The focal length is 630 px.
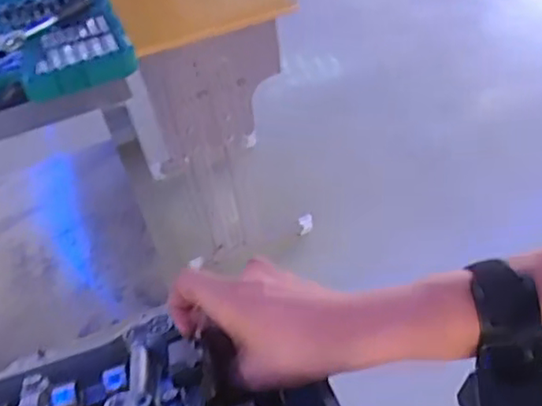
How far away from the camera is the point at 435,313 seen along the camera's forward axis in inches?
14.18

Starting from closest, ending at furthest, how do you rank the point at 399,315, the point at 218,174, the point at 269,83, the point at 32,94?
the point at 399,315 → the point at 32,94 → the point at 269,83 → the point at 218,174

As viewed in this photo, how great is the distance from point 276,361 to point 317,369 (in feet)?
0.079

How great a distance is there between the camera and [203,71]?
4.430ft

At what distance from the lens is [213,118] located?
1.491 meters

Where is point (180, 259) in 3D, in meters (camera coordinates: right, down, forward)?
(-0.226, 0.144, 1.653)

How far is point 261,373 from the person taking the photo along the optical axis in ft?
1.240

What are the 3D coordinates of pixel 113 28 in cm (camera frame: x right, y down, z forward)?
(-27.7, -31.3, 115.7)

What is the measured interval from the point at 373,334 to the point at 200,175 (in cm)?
131.1

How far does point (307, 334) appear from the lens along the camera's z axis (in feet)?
1.207

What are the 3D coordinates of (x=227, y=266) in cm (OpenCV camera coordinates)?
(-11.3, 17.1, 172.4)

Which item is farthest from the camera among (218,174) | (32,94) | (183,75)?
(218,174)

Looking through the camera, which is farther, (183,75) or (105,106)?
(183,75)

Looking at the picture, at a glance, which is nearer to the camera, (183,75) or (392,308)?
(392,308)

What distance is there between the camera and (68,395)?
1.541 feet

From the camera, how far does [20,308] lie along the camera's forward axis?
65.43 inches

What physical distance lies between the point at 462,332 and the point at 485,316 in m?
0.017

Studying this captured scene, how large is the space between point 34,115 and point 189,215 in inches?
24.56

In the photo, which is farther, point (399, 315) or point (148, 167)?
point (148, 167)

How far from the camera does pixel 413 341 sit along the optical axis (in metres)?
0.362

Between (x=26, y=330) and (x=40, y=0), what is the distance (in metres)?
0.818

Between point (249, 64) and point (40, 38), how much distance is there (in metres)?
0.418

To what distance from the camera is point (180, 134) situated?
1.506 metres
